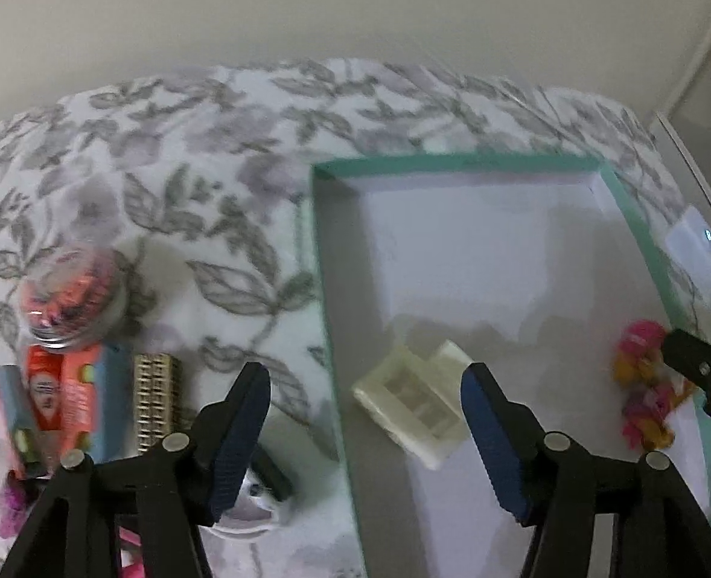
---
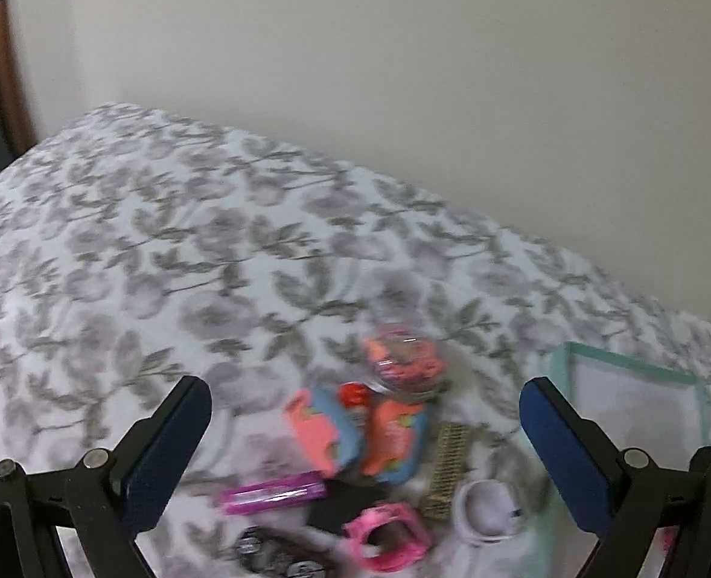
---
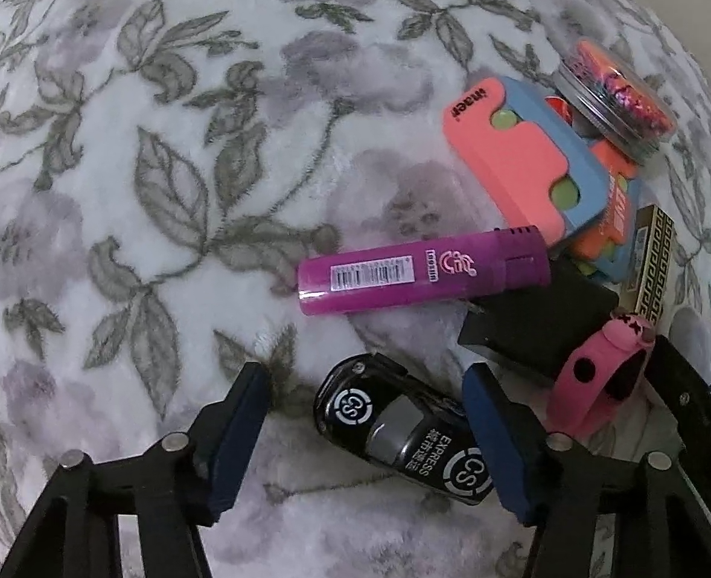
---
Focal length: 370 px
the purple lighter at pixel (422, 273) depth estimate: 4 in.
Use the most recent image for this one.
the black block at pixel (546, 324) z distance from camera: 4 in.
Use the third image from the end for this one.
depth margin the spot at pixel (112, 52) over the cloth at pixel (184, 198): 2 in.
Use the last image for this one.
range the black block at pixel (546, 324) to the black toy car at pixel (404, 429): 2 in.
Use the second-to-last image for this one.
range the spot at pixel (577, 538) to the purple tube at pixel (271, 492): 10 in.
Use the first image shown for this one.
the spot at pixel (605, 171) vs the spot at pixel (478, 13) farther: The spot at pixel (478, 13).
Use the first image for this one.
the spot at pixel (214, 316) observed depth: 8 in.
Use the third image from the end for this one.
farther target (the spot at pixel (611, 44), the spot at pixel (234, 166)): The spot at pixel (611, 44).
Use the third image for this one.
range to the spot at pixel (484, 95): 5 in.
